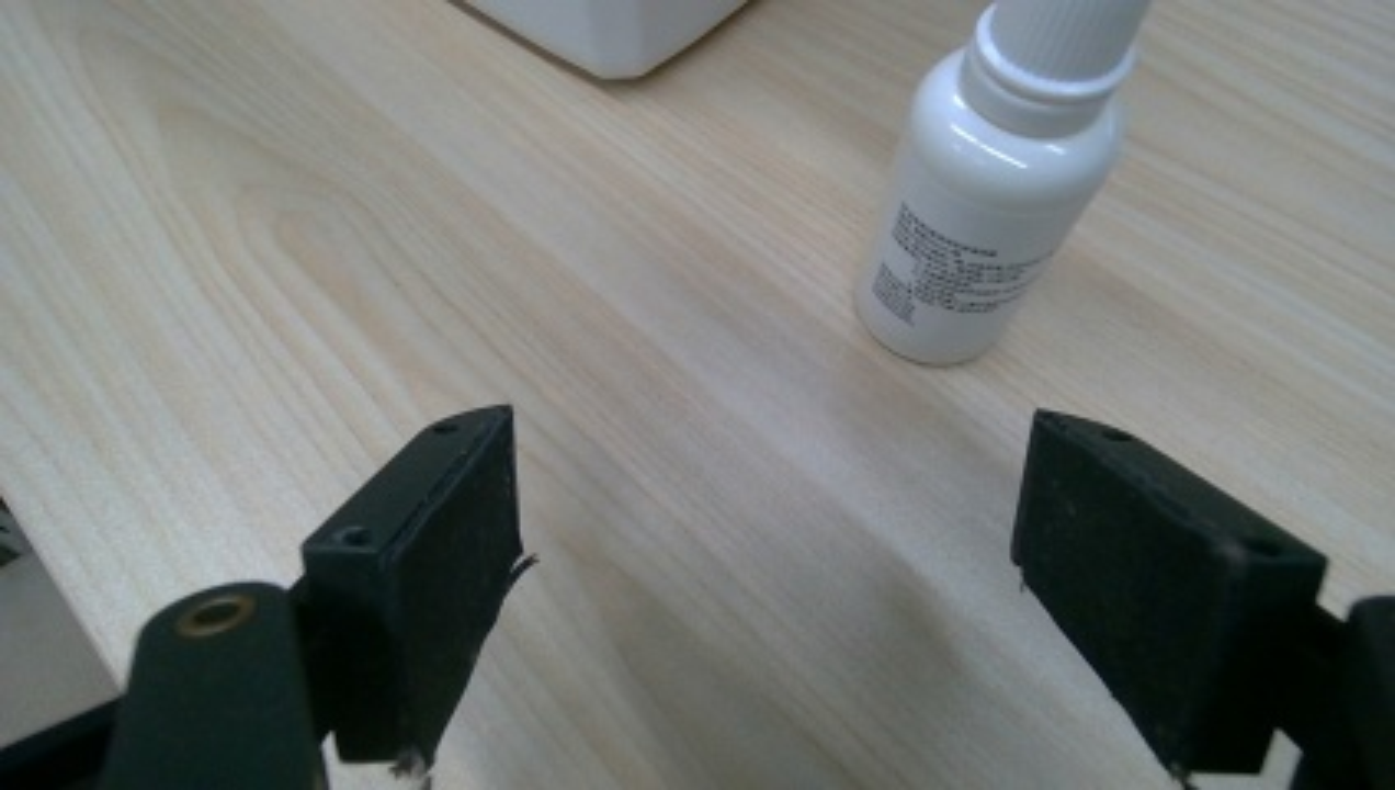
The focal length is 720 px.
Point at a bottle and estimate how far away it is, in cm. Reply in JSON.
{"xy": [988, 199], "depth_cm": 10.2}
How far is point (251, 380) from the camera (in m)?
0.141
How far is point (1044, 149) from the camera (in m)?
0.097
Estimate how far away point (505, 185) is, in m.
0.164
